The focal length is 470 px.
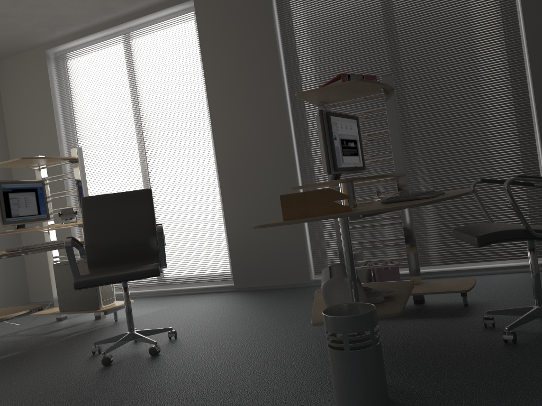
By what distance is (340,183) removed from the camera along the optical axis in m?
2.52

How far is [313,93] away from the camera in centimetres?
292

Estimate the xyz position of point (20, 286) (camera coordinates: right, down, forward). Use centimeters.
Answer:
(-300, 100, 562)

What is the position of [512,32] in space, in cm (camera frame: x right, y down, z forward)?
(190, -134, 369)

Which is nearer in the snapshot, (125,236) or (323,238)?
(125,236)

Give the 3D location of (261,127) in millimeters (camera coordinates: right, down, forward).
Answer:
(-93, -721, 4457)

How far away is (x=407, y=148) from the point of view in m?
4.03

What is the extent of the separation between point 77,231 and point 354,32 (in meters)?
3.74

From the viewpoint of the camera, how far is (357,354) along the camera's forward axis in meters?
1.72

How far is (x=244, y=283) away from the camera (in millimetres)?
4614

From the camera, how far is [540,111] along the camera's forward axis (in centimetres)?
359

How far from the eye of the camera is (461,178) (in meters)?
3.89

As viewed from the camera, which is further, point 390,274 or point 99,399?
point 390,274

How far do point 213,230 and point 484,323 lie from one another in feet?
9.48

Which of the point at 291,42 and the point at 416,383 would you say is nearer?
the point at 416,383

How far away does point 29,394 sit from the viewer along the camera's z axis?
2467 mm

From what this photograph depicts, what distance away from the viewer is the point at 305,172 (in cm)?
439

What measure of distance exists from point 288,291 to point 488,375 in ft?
8.04

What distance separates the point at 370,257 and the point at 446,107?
144 centimetres

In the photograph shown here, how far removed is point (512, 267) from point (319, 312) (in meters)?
2.28

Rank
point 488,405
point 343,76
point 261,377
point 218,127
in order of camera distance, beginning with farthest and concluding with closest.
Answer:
point 218,127 > point 343,76 > point 261,377 > point 488,405

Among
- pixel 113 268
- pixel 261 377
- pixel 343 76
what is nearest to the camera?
pixel 261 377

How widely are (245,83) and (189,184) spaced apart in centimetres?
119
